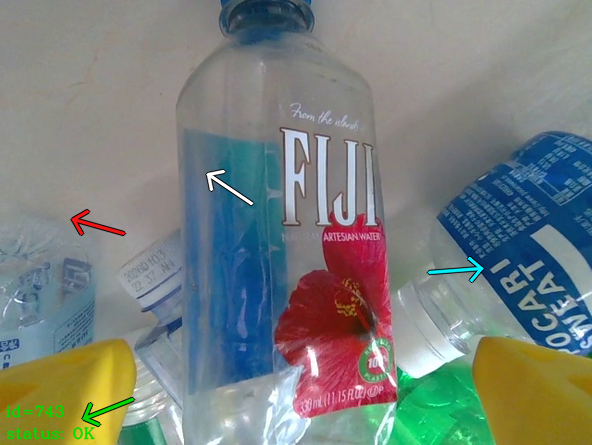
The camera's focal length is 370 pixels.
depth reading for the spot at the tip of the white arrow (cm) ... 10
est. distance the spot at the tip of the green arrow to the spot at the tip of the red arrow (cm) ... 13
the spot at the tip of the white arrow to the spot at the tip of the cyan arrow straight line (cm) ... 8
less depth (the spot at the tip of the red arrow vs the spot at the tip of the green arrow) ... spot at the tip of the green arrow
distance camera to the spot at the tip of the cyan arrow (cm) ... 10
